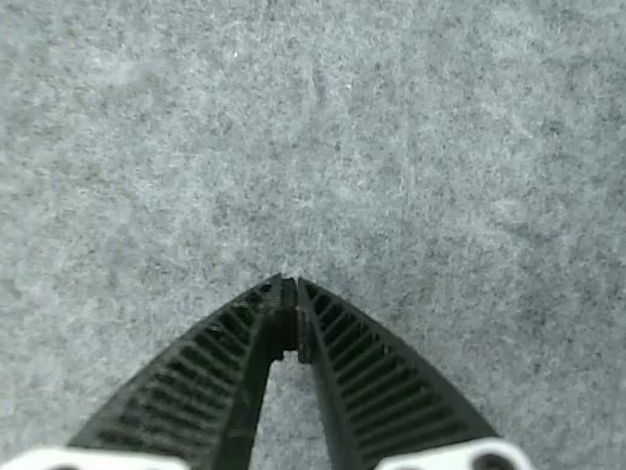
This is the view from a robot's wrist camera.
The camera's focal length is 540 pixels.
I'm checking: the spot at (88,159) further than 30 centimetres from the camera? Nope.
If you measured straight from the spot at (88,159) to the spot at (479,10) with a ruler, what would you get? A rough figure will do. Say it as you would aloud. Eleven centimetres.
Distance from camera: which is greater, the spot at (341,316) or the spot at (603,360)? The spot at (603,360).
